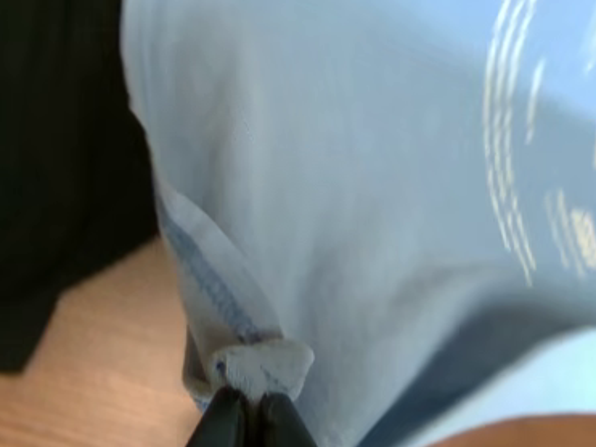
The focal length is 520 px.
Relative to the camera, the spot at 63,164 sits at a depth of 13.4 in.
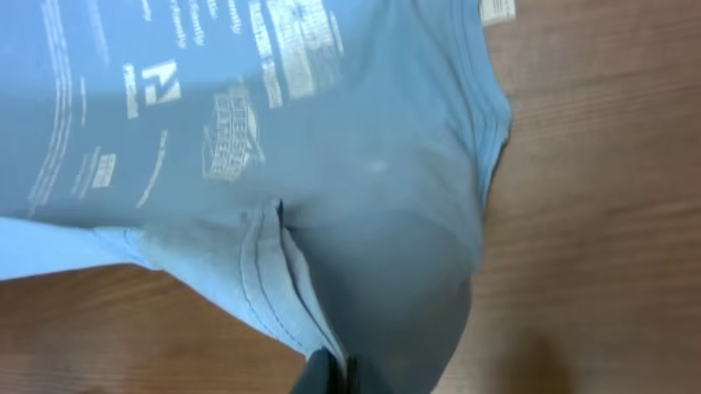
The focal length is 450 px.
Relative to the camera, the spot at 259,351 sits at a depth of 16.8 in.
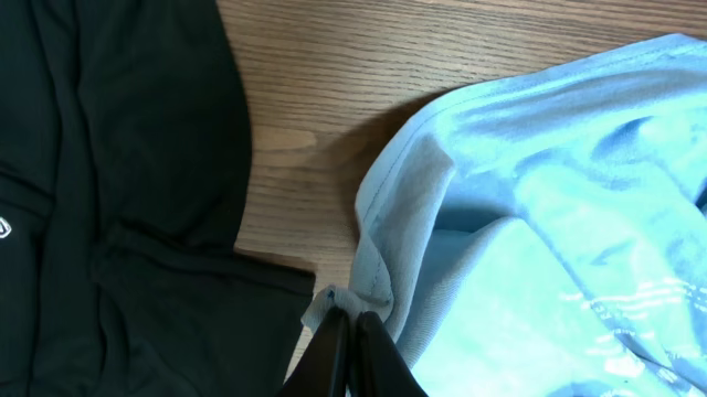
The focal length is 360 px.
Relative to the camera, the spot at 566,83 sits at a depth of 9.7 in.
